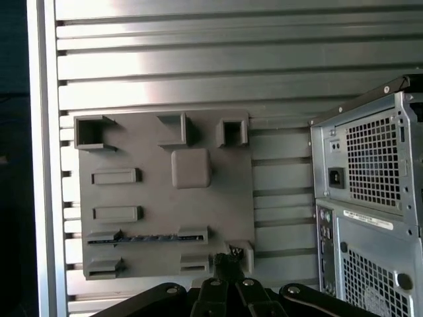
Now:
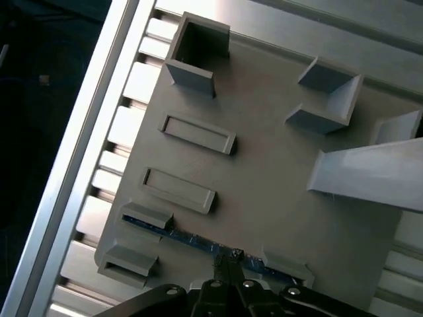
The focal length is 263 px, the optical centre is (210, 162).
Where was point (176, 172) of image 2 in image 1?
[112, 204]
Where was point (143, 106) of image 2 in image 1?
[77, 173]
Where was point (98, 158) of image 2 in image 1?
[62, 214]
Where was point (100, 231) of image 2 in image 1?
[81, 257]
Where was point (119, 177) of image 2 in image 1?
[80, 221]
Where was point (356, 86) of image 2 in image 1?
[182, 120]
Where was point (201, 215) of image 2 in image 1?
[135, 223]
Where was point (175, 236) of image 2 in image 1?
[122, 241]
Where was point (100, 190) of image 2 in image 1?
[72, 233]
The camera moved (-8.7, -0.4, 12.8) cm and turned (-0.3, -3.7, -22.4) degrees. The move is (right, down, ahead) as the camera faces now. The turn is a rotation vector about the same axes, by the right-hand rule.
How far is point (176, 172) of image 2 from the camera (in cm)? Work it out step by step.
In image 1: (112, 204)
Lens distortion: small
With the camera's turn undone = (112, 204) rotated by (0.3, 3.7, 22.4) degrees = (122, 165)
Parallax in x = 122 - 176 = -54 px
Pixels from centre = 122 - 210 = -88 px
Depth = (focal length · move right - pixels from centre · move ahead) / parallax = (263 · (-8.7) - (-88) · 12.8) / (-54) = (-2288.1 - (-1126.4)) / (-54) = -1161.7 / (-54) = 21.5 cm
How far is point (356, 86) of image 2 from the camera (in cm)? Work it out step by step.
In image 1: (182, 120)
Lens distortion: small
With the camera's turn undone = (182, 120) rotated by (0.3, 3.7, 22.4) degrees = (217, 115)
Parallax in x = 217 - 356 = -139 px
Pixels from centre = 217 - 210 = 7 px
Depth = (focal length · move right - pixels from centre · move ahead) / parallax = (263 · (-8.7) - 7 · 12.8) / (-139) = (-2288.1 - 89.6) / (-139) = -2377.7 / (-139) = 17.1 cm
